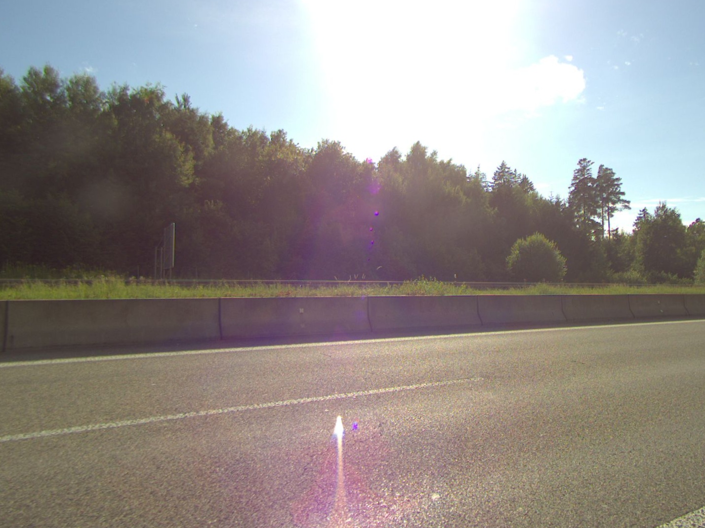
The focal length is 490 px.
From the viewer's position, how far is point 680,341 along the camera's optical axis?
10.4 metres

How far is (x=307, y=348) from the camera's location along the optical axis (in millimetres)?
9012

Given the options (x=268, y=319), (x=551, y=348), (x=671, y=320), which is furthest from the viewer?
(x=671, y=320)

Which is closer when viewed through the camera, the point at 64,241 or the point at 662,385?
the point at 662,385

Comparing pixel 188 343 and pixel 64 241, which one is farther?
pixel 64 241

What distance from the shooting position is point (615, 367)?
760 cm

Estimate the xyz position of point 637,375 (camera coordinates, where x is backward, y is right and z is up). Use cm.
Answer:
(-698, 417, -157)

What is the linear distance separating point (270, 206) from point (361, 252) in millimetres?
11213

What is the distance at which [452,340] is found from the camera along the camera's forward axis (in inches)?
392

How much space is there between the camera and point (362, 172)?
60.1 meters

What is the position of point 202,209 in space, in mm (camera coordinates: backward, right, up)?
(-42479, -12956, 4474)

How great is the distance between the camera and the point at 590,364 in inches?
304

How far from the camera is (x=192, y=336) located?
377 inches

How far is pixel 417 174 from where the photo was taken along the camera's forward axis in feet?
190

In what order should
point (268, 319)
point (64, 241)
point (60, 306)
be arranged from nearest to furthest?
point (60, 306)
point (268, 319)
point (64, 241)

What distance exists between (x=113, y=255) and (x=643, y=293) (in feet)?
115

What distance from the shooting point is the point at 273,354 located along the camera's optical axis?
27.2 ft

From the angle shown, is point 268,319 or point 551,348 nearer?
point 551,348

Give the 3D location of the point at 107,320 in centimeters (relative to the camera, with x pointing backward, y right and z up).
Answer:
(-901, -446, -100)

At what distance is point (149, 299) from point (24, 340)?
2024mm

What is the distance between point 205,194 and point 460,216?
105 feet

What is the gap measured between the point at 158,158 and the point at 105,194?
17.4 feet

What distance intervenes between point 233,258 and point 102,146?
13.6 m
